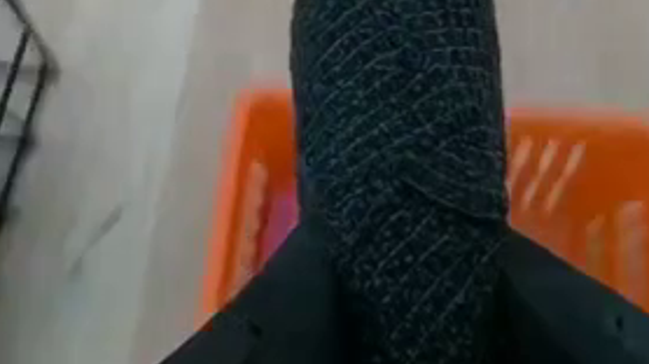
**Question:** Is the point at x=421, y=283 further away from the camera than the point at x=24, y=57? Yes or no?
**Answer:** No.

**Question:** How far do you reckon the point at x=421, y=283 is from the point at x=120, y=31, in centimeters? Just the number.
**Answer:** 20.9

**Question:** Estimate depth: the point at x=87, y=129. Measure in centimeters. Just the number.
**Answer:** 25.6

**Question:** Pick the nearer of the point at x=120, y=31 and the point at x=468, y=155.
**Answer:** point at x=468, y=155

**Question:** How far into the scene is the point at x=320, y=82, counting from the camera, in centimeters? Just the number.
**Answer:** 9.7

